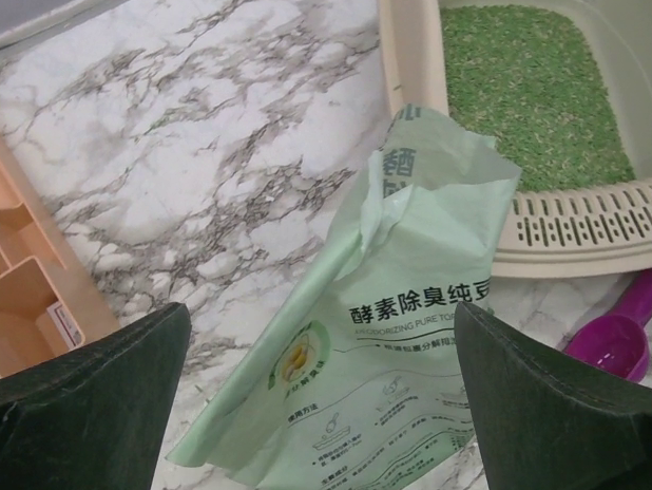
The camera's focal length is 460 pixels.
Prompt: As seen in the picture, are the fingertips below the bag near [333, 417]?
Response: No.

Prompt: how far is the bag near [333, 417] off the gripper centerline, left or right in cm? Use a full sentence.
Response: The lateral move that lines the hand up with the bag near [333, 417] is 0.2 cm right.

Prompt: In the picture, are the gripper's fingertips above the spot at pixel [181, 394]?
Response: Yes.

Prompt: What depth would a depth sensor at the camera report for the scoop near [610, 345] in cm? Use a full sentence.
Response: Relative to the camera, the scoop near [610, 345] sits at a depth of 40.8 cm.

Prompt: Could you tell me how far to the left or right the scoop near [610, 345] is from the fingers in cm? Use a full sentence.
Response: The horizontal offset in the image from the tool tip to the scoop near [610, 345] is 24.9 cm right.

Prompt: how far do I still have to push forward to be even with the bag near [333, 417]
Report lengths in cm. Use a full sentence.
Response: The axial distance from the jaws to the bag near [333, 417] is 1.7 cm.

